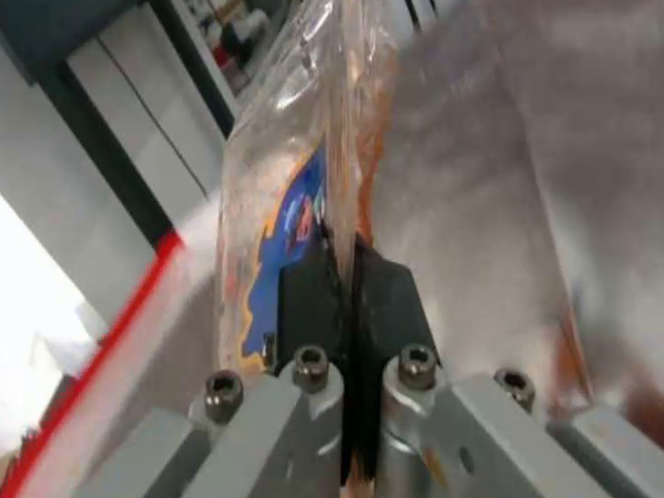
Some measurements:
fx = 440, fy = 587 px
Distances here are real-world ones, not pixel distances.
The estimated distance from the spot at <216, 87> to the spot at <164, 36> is 7.1 inches.
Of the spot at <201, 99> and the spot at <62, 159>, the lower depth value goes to the spot at <62, 159>.
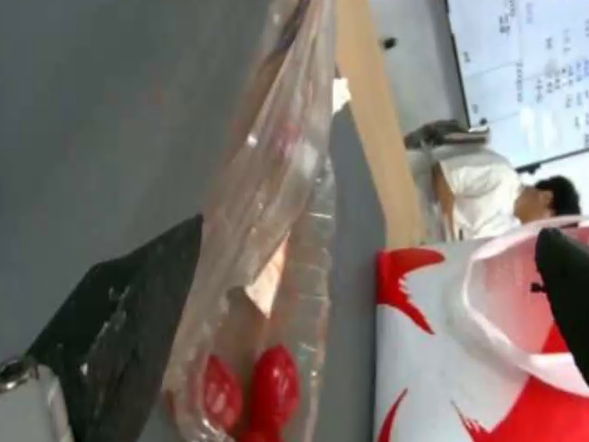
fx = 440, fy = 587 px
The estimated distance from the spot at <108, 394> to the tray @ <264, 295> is 7.1 inches.
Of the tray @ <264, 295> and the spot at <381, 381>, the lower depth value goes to the tray @ <264, 295>.
